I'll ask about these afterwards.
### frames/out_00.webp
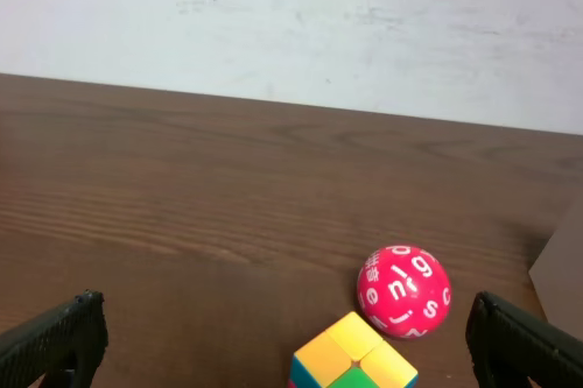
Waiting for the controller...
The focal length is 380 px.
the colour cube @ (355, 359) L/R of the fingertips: right
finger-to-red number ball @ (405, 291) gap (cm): 17
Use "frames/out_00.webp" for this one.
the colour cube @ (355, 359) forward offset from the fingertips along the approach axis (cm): 7
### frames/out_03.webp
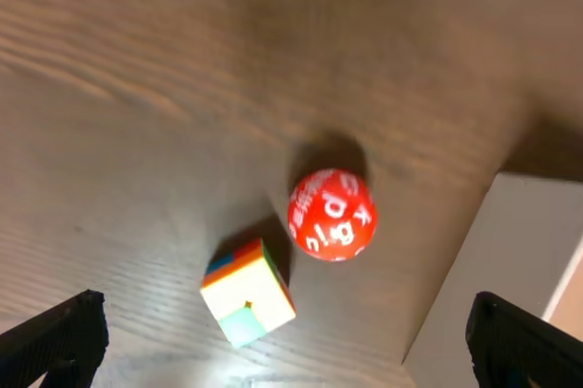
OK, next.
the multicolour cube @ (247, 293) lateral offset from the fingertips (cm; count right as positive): -2
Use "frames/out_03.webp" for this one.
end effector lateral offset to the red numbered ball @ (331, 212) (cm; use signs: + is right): +3
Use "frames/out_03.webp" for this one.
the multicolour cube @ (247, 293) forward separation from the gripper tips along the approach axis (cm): 13
